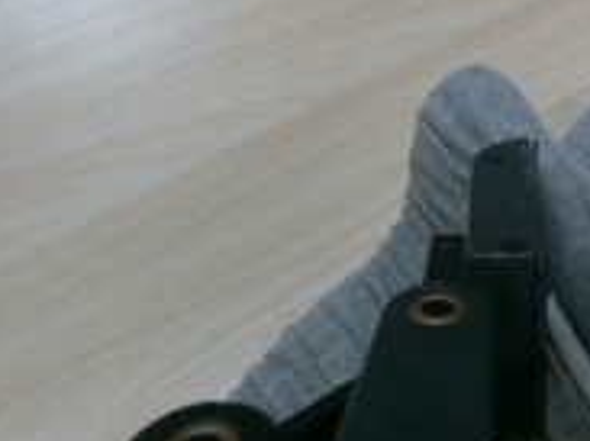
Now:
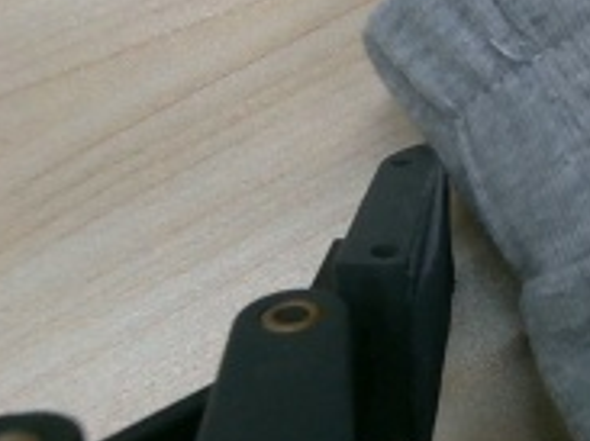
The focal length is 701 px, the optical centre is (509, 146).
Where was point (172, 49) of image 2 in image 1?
[229, 296]
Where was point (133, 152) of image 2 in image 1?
[210, 362]
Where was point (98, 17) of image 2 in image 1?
[183, 278]
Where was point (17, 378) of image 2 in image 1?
out of view
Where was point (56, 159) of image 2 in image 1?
[165, 369]
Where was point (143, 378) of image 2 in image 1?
out of view
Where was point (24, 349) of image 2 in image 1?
out of view
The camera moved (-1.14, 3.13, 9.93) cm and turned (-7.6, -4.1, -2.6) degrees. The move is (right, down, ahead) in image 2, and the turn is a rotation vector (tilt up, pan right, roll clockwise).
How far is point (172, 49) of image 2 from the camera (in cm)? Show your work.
In image 1: (229, 296)
Lens distortion: small
Without the rotation = (229, 296) rotated by (7.6, 4.1, 2.6) degrees = (286, 187)
Parallax in y = 187 - 49 = 138 px
Pixels from centre = 187 - 146 = 41 px
Depth = (focal length · move down - pixels from centre · move ahead) / parallax = (701 · 3.13 - 41 · 9.93) / 138 = (2194.13 - 407.13) / 138 = 1787 / 138 = 12.9 cm
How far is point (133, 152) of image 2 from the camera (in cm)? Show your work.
In image 1: (210, 362)
Lens distortion: small
Without the rotation = (210, 362) rotated by (7.6, 4.1, 2.6) degrees = (269, 248)
Parallax in x = 269 - 133 = 136 px
Pixels from centre = 269 - 509 = -240 px
Depth = (focal length · move right - pixels from centre · move ahead) / parallax = (701 · (-1.14) - (-240) · 9.93) / 136 = (-799.14 - (-2383.2)) / 136 = 1584.06 / 136 = 11.6 cm
